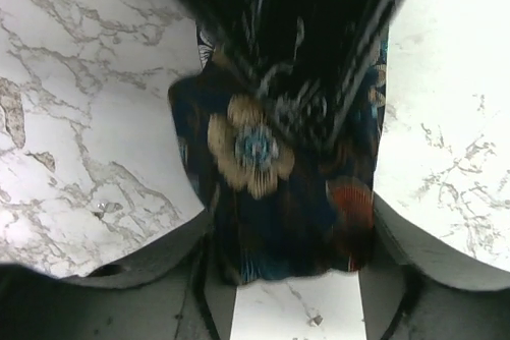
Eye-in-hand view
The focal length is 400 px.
(1) Is the fabric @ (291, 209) less than 33 mm from where the fingers end?
Solution: no
